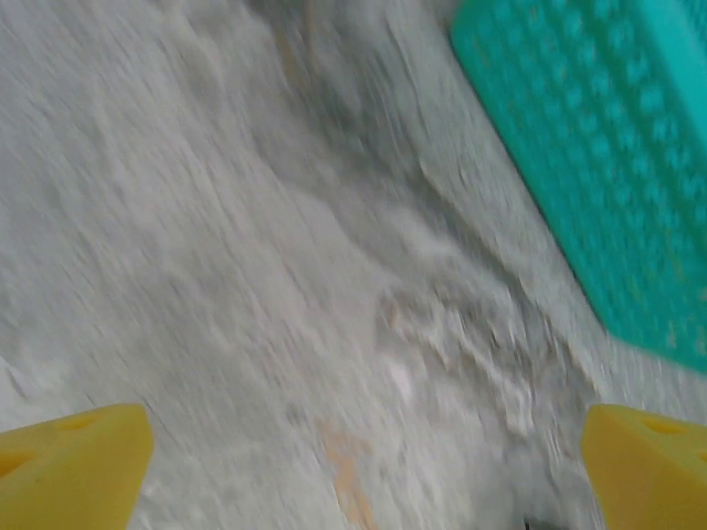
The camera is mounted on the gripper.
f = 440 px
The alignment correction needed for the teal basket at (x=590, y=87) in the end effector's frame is 8 centimeters right and 6 centimeters up.
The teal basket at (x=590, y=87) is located 14 centimeters from the end effector's fingertips.
